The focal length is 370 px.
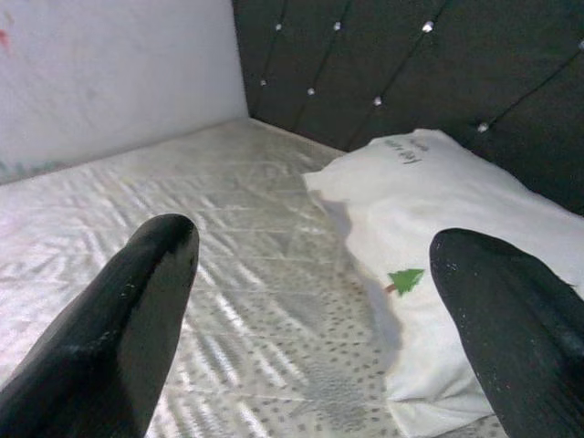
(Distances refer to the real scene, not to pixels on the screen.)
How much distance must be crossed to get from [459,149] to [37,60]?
1.145m

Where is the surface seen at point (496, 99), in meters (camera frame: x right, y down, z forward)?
(0.401, -0.238, 0.724)

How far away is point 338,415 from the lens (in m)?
0.448

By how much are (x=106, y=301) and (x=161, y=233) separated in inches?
0.95

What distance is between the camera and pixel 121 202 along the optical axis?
0.947m

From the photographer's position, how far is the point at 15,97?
105.2 centimetres

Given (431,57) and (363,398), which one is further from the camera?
(431,57)

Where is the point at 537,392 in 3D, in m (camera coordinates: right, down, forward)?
(0.044, 0.031, 0.066)

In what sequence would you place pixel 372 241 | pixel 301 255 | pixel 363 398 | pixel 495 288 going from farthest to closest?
pixel 301 255 → pixel 372 241 → pixel 363 398 → pixel 495 288

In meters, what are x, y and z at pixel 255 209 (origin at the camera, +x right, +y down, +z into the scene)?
(-0.089, -0.026, 0.875)

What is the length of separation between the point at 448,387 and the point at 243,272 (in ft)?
1.277

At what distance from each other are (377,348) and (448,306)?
0.462m

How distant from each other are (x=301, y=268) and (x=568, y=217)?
1.364ft

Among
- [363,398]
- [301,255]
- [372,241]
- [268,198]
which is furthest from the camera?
[268,198]

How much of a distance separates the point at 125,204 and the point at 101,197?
0.311 ft

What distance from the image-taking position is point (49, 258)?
2.495 ft

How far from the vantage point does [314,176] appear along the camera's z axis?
32.89 inches

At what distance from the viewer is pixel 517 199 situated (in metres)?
0.531

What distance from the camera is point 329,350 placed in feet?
1.734

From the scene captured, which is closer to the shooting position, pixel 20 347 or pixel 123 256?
pixel 123 256

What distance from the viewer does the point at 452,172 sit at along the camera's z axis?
1.982 ft

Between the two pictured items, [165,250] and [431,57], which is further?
[431,57]

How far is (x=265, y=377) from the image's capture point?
1.640 ft
